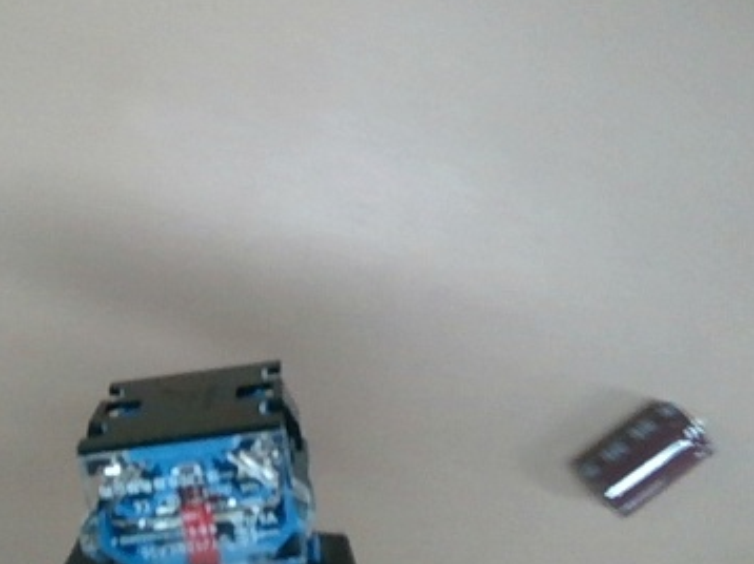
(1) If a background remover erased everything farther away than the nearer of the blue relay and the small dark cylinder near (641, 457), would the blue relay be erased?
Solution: no
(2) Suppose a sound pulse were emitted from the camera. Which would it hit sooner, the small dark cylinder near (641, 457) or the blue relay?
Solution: the blue relay
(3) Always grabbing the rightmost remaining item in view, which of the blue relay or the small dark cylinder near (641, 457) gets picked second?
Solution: the blue relay
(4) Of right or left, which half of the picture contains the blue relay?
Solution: left
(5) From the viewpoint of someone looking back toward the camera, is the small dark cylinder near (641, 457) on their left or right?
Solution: left
